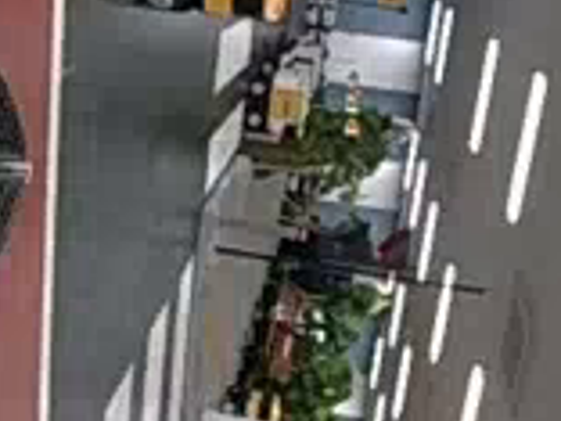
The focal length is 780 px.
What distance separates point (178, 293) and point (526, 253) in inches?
109.21

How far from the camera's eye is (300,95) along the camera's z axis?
347.53 inches

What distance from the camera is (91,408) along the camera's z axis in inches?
170.74

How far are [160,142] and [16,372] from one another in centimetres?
215.5

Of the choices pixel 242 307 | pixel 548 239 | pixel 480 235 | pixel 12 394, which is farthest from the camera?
pixel 242 307

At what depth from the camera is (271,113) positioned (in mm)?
8856

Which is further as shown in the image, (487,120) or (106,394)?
(487,120)

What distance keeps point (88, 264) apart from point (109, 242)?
347 mm

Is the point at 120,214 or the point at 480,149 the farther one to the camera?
the point at 480,149

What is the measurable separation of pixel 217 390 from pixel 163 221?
14.019ft

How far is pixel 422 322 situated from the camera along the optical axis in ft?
34.73

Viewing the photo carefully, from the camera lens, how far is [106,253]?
415.3 cm

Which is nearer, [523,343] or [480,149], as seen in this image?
[523,343]

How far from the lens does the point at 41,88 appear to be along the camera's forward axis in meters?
2.96

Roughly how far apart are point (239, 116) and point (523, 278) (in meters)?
3.63

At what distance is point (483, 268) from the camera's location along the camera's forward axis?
7551 mm

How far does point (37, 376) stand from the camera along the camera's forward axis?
134.95 inches

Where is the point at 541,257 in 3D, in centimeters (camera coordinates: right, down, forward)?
(188.9, 33.2, 565.4)

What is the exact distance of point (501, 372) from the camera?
20.975 ft

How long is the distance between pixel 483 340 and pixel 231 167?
9.885 ft

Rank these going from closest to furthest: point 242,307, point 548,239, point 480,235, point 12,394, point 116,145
point 12,394 → point 116,145 → point 548,239 → point 480,235 → point 242,307

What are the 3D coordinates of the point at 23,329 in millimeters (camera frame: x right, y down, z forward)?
(-1040, 477, 3189)

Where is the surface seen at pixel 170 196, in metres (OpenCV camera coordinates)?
(-0.778, -0.110, 5.562)
